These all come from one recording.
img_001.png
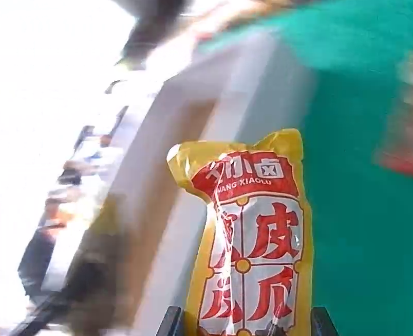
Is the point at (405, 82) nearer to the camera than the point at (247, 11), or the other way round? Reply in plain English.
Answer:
Going with the point at (405, 82).
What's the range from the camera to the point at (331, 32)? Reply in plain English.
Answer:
Somewhere near 50.2 cm.
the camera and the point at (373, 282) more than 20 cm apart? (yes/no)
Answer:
yes
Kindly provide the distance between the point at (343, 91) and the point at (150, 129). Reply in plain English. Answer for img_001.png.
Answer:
Just about 37.6 cm.
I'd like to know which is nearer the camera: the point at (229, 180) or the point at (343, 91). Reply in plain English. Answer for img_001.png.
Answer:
The point at (229, 180), by the look of it.
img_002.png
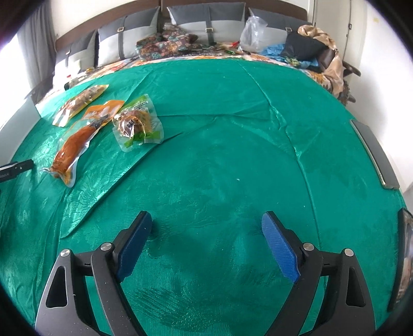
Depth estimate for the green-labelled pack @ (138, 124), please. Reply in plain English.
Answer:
Estimated at 16.0 cm.
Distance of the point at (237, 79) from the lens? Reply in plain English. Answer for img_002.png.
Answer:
29.2 cm or so.
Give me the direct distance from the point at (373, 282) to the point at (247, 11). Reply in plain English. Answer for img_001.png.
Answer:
I'd say 100.9 cm.
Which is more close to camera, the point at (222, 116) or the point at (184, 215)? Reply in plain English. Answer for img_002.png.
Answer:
It's the point at (184, 215).
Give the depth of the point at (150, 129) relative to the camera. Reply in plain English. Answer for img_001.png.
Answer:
Approximately 63.7 cm.
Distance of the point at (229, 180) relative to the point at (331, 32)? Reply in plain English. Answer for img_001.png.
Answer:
Best guess: 49.2 cm.
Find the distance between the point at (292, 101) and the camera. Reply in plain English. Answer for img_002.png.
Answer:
It's roughly 24.1 cm from the lens.
